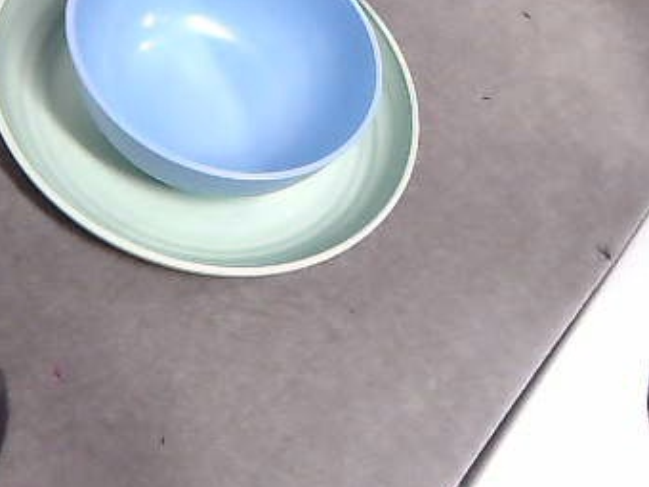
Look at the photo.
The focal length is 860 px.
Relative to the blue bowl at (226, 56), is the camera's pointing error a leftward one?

No.

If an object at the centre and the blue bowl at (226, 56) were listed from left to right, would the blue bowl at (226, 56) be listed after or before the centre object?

Before.

